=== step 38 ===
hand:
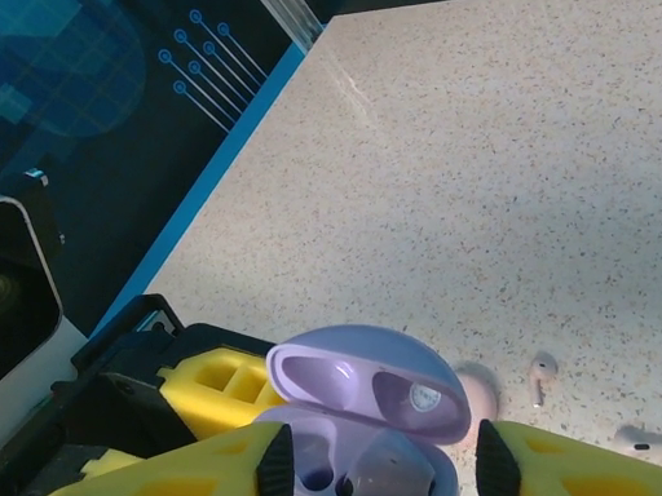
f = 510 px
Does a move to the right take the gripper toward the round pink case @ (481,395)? yes
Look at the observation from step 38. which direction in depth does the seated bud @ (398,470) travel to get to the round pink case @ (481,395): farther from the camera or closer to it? farther
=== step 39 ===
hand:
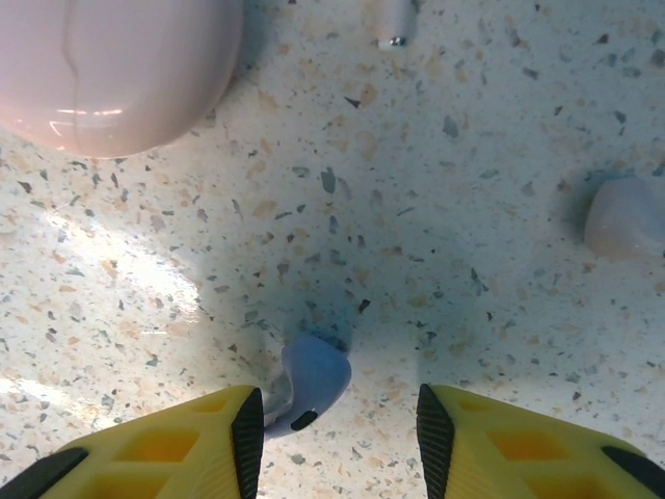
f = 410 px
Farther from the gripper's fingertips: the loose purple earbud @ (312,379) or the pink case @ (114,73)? the pink case
